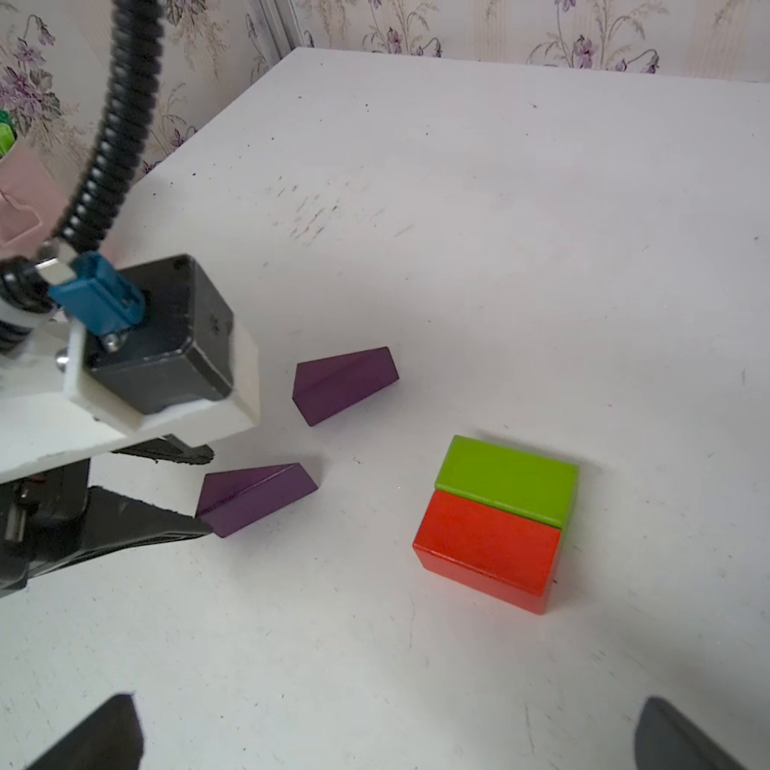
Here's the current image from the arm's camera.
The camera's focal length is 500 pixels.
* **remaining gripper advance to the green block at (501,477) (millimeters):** 141
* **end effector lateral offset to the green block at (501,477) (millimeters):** right: 59
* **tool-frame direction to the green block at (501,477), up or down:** down
